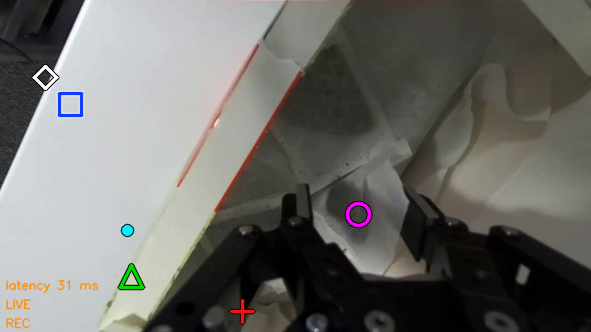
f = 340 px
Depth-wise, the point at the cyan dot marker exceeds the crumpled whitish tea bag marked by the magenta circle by 3.7 in.
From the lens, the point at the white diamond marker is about 45.0 in away.
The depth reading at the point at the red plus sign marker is 4.1 in.
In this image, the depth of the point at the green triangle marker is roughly 6.3 in.
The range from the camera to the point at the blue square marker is 9.7 in.
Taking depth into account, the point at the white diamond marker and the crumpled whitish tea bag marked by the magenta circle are 52.7 in apart.
